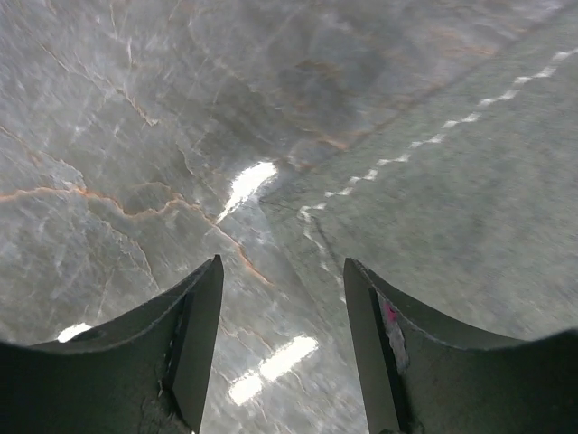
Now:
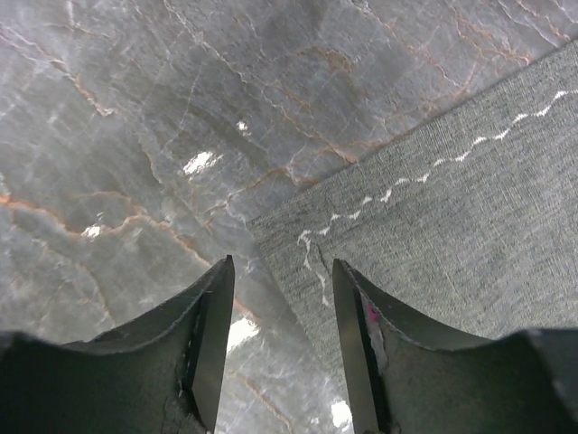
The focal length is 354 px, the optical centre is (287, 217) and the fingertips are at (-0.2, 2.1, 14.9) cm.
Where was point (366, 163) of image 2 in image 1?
[353, 149]
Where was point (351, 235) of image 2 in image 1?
[344, 209]
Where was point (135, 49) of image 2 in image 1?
[173, 74]
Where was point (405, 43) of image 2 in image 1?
[381, 50]
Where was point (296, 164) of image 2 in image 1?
[296, 153]
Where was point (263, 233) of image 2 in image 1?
[270, 209]
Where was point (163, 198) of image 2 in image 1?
[194, 185]
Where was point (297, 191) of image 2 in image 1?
[297, 174]
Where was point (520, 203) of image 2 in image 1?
[495, 176]
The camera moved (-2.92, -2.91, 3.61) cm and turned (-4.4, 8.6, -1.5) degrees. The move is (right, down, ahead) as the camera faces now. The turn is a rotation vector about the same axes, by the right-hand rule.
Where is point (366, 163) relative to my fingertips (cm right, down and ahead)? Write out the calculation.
Match in image 1: (353, 149)
Lens distortion: small
With the camera's turn undone = (353, 149) rotated by (4.4, -8.6, 1.5) degrees = (302, 123)
Disparity in x = 302 − 366 = -64 px
Pixels from centre = 302 − 287 = 15 px
Depth = (focal length × move right − pixels from centre × move ahead) ÷ disparity = (354 × (-2.92) − 15 × 3.61) ÷ (-64) = (-1033.68 − 54.15) ÷ (-64) = -1087.83 ÷ (-64) = 17.0 cm
Right of the camera = (x − centre x) × depth ÷ focal length = (366 − 287) × 17.0 ÷ 354 = 3.8 cm
Down from the camera = (y − centre y) × depth ÷ focal length = (163 − 217) × 17.0 ÷ 354 = -2.6 cm
Offset = (right, down, depth) − fingertips = (3.8, -2.6, 17.0) − (-0.2, 2.1, 14.9) = (4.0, -4.7, 2.1) cm
Between the fingers? no
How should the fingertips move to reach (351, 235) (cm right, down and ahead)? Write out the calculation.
Match in image 1: (344, 209)
Lens distortion: small
With the camera's turn undone = (344, 209) rotated by (4.4, -8.6, 1.5) degrees = (291, 183)
Disparity in x = 291 − 351 = -60 px
Pixels from centre = 291 − 287 = 4 px
Depth = (focal length × move right − pixels from centre × move ahead) ÷ disparity = (354 × (-2.92) − 4 × 3.61) ÷ (-60) = (-1033.68 − 14.44) ÷ (-60) = -1048.12 ÷ (-60) = 17.5 cm
Right of the camera = (x − centre x) × depth ÷ focal length = (351 − 287) × 17.5 ÷ 354 = 3.2 cm
Down from the camera = (y − centre y) × depth ÷ focal length = (235 − 217) × 17.5 ÷ 354 = 0.9 cm
Offset = (right, down, depth) − fingertips = (3.2, 0.9, 17.5) − (-0.2, 2.1, 14.9) = (3.4, -1.2, 2.6) cm
Between the fingers? no
